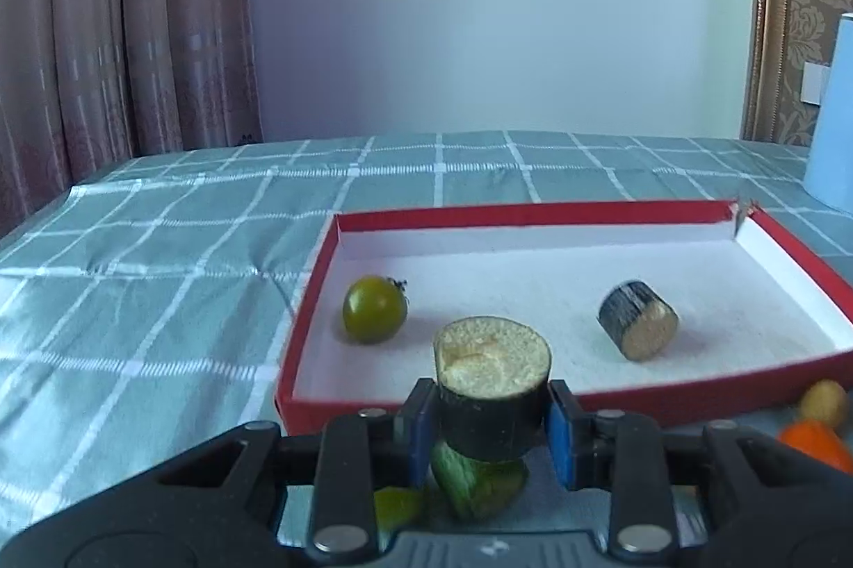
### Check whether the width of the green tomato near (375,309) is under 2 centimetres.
Nope

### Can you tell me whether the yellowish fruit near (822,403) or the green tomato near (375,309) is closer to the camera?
The yellowish fruit, by the look of it.

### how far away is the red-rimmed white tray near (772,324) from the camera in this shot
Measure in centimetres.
About 30 centimetres.

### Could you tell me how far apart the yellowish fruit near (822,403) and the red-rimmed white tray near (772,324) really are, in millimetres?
That's roughly 101 millimetres.

